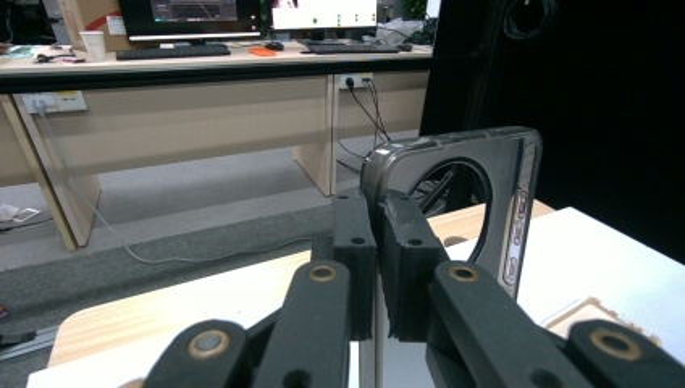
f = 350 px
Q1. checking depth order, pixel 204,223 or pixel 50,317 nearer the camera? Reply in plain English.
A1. Pixel 50,317, by the look of it.

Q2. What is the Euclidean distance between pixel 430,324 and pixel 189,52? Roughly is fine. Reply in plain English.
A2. Best guess: 1.6 m.

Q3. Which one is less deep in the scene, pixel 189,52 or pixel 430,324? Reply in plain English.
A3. That's pixel 430,324.

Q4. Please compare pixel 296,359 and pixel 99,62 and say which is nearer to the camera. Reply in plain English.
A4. It looks like pixel 296,359 is nearer.

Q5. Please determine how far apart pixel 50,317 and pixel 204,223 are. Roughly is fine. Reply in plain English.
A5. roughly 0.7 m

